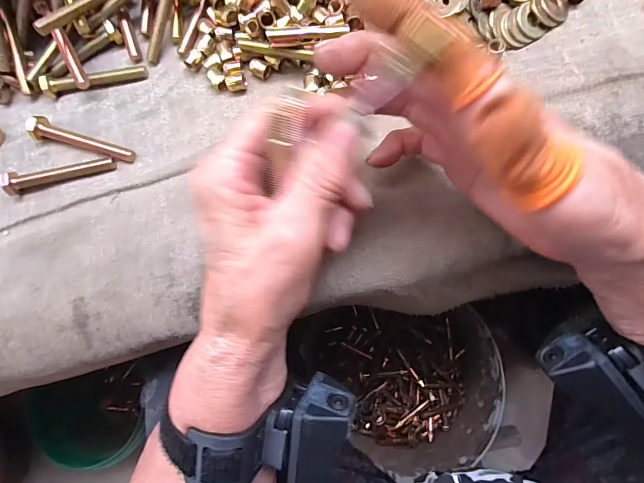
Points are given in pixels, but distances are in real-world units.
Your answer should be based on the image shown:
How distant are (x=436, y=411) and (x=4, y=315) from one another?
1.668 feet

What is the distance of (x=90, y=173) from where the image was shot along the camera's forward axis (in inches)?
9.52

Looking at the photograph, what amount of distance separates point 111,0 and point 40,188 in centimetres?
12.6

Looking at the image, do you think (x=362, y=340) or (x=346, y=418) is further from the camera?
(x=362, y=340)

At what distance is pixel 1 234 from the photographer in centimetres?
23.7

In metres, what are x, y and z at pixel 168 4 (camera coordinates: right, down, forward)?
(-0.095, -0.148, 0.241)

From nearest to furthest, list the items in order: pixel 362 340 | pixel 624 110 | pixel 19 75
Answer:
pixel 624 110
pixel 19 75
pixel 362 340

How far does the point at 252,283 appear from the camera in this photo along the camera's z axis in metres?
0.148

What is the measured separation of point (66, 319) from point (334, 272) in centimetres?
15.9

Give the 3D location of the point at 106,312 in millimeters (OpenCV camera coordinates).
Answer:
(-126, 41, 226)

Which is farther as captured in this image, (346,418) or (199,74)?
(199,74)

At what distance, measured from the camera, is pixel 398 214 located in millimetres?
216

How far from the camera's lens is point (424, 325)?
22.74 inches

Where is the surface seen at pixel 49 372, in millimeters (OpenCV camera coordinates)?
(-167, 80, 237)

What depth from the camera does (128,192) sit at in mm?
236

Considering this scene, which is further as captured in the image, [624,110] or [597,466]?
[597,466]

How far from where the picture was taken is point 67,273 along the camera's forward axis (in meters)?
0.230

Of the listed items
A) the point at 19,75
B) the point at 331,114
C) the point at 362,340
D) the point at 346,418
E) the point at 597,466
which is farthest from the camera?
the point at 362,340

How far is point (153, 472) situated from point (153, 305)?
88mm

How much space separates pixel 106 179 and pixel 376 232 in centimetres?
17.0

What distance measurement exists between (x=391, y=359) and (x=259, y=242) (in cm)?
45.6

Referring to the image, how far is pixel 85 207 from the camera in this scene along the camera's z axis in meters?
0.236

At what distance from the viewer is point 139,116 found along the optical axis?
246mm
